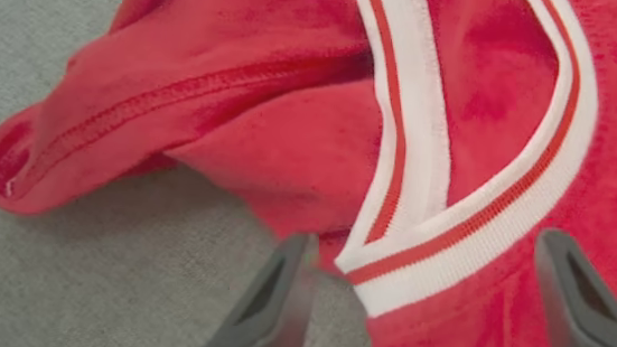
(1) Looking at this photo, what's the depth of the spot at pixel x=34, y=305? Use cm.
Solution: approx. 20.1cm
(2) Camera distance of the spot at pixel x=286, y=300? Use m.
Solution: approx. 0.095m
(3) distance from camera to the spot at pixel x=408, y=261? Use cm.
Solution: approx. 13.5cm
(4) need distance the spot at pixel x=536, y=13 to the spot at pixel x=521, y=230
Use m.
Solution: approx. 0.073m
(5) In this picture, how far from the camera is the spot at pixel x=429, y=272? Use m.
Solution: approx. 0.132m
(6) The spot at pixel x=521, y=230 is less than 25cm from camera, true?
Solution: yes
